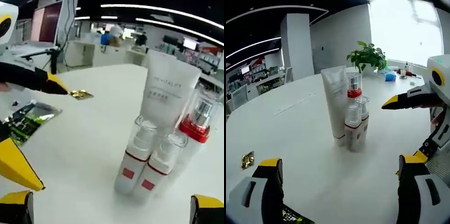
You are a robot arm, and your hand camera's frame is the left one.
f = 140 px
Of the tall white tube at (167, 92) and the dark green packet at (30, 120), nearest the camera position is the tall white tube.
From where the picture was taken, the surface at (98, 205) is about 0.169 m away.
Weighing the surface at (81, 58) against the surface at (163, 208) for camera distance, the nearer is the surface at (163, 208).
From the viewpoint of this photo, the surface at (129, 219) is 0.155 m away.
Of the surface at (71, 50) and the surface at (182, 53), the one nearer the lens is the surface at (71, 50).
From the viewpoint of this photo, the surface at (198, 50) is 4.035 m away.
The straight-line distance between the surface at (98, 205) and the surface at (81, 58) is 3.817 m.
